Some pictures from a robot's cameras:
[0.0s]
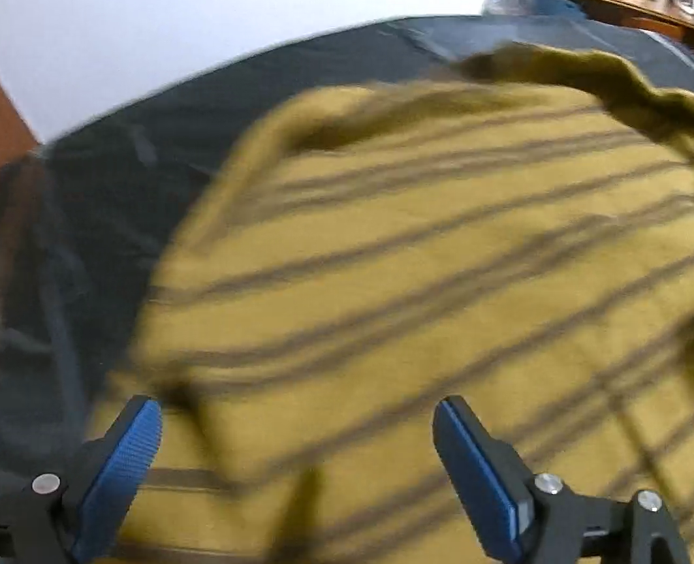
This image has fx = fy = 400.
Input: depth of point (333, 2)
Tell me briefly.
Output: Close to 120.8 cm.
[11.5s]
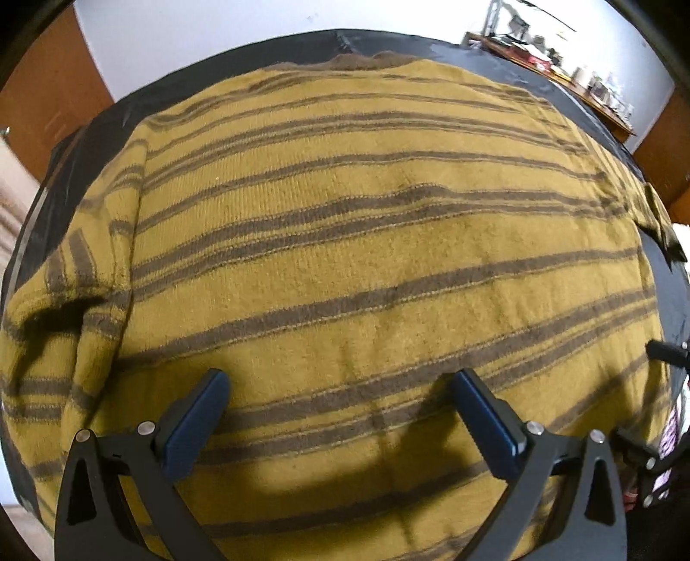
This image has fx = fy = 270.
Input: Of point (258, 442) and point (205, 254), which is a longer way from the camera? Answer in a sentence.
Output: Point (205, 254) sits farther back.
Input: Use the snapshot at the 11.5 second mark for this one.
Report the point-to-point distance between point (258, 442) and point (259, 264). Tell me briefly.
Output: 8.5 cm
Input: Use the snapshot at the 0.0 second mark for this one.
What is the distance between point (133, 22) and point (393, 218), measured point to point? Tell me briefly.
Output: Somewhere around 137.5 cm.
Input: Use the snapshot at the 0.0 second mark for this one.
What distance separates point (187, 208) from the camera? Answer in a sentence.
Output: I'd estimate 27.0 cm.
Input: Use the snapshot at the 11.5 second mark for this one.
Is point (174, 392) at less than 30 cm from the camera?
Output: Yes
